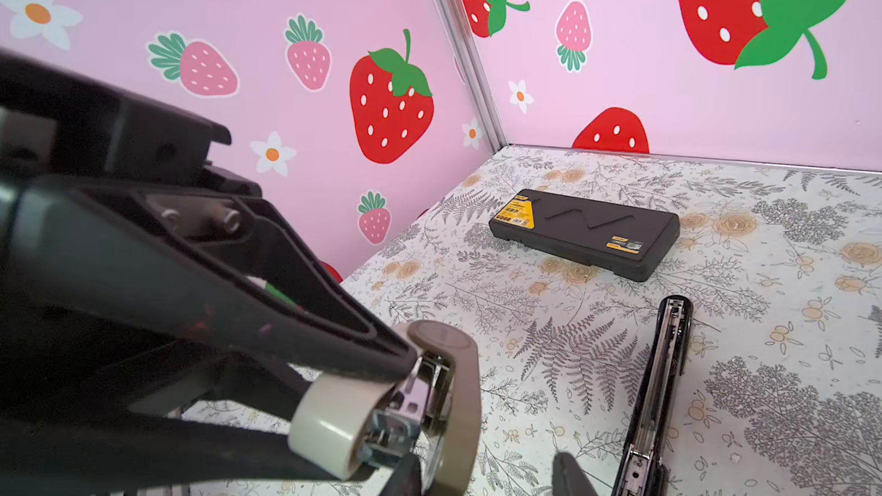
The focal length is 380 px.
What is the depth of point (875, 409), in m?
0.256
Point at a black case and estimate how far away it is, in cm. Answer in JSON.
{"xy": [620, 238], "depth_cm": 43.4}
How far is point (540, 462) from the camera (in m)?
0.313
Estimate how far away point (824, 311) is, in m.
0.317
